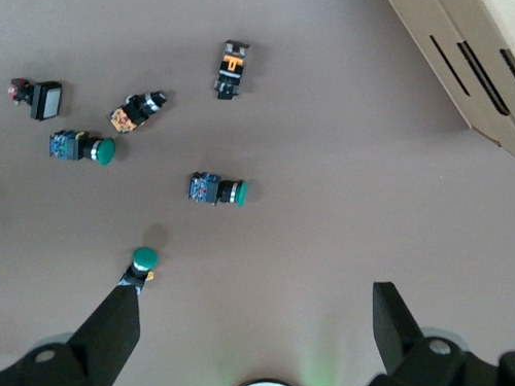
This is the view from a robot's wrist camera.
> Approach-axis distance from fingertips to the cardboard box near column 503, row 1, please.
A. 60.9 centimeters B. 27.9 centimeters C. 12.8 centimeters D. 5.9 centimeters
C
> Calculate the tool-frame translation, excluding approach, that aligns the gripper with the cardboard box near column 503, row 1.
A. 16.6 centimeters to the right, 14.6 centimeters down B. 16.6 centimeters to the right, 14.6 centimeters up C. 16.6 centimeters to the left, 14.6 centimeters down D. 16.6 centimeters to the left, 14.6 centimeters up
B
